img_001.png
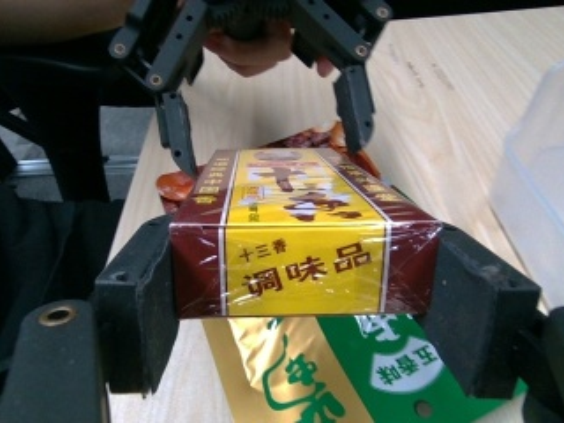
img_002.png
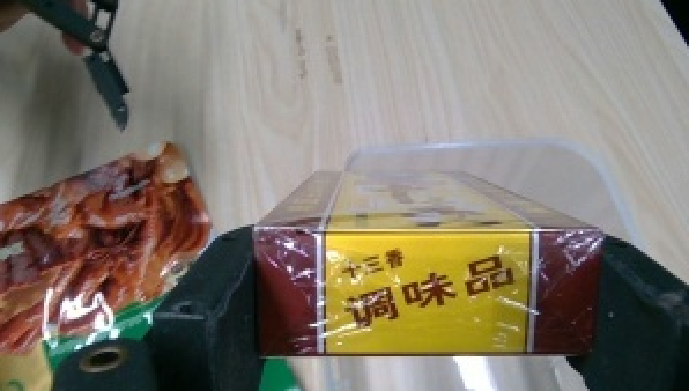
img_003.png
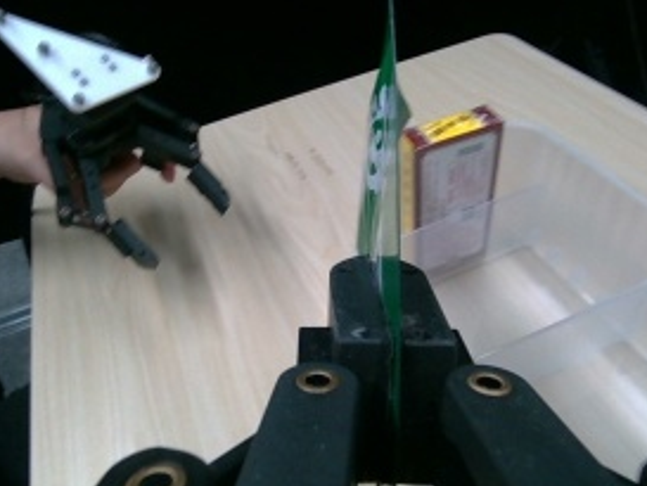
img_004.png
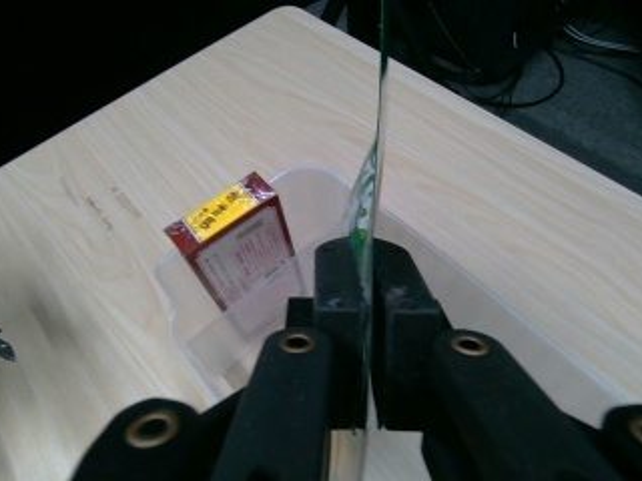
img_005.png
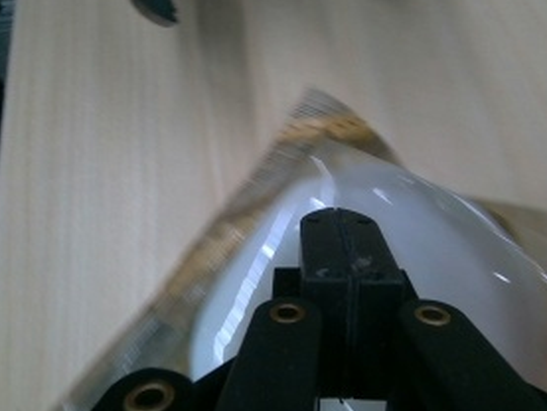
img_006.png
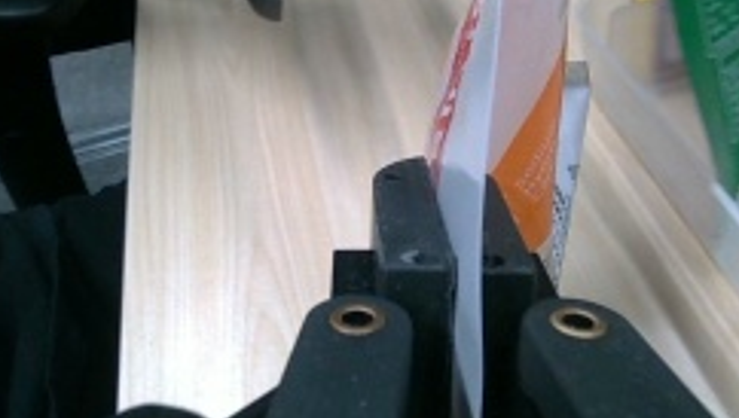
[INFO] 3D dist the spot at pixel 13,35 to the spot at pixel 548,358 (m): 0.460
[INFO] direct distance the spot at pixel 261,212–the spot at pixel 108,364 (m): 0.126
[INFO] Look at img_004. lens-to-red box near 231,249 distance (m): 0.236
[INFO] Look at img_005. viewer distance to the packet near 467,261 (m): 0.128
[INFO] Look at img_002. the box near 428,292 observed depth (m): 0.084
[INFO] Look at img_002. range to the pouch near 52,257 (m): 0.281
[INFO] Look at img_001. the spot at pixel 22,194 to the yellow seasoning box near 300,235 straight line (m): 1.510
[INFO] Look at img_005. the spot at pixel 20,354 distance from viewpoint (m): 0.135
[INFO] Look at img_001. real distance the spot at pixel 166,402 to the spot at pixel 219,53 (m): 0.197
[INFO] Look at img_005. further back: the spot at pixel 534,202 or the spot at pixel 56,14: spot at pixel 56,14
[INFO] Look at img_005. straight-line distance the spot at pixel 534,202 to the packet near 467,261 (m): 0.044
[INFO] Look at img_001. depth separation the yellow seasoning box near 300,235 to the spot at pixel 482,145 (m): 0.231
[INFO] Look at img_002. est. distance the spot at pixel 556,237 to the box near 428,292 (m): 0.023
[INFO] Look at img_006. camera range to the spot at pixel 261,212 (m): 0.343
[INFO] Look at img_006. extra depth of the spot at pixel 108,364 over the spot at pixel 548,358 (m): 0.305
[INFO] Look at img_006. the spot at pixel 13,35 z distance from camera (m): 0.428
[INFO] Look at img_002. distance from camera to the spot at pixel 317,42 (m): 0.398
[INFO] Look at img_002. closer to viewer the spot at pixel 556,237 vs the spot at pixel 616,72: spot at pixel 556,237
